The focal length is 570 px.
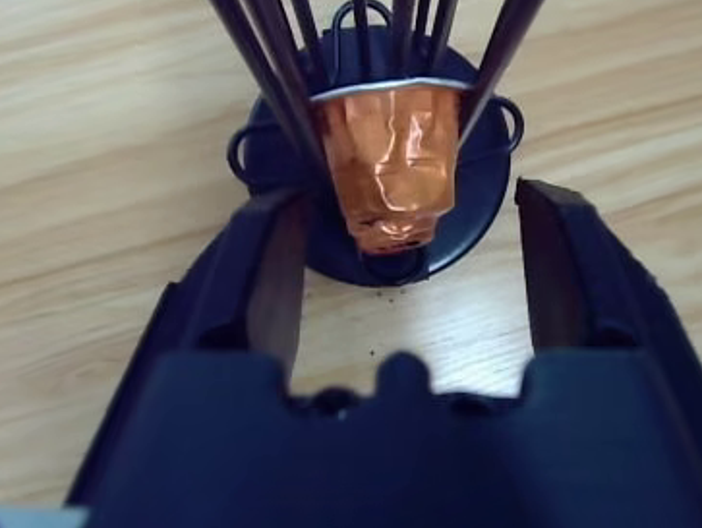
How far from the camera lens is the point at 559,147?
0.776 feet

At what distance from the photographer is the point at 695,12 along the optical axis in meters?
0.24

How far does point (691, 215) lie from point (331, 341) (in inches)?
6.34

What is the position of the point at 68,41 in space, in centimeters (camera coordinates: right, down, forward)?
(-11.9, -9.5, 24.8)

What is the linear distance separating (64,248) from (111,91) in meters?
0.07

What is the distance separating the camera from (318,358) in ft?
0.78

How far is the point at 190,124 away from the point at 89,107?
1.67 inches

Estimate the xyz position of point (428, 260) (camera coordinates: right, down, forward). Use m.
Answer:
(0.031, -0.002, 0.228)

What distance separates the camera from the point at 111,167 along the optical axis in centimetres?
24.4

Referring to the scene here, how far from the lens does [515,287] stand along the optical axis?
234mm

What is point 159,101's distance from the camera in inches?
9.64

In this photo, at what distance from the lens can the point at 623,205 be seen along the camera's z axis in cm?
23.4

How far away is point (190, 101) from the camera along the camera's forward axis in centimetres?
24.4

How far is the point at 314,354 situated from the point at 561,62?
16.3cm

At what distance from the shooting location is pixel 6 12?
250mm

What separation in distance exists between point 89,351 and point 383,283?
119mm

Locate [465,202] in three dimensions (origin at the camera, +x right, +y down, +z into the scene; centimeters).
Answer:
(4.6, -2.5, 22.9)

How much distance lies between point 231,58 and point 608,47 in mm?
164
